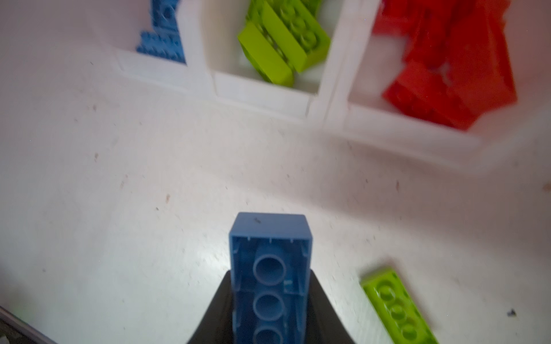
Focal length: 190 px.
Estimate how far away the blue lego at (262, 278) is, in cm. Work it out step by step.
Physical size ≈ 3.0 cm
Edges: (231, 278), (309, 278)
Apparent size = 309 − 231 = 78 px
Depth = focal length × physical size / apparent size = 190 × 3.0 / 78 = 7.3 cm
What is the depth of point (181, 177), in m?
0.23
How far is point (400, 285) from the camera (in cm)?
16.4
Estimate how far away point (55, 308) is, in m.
0.26
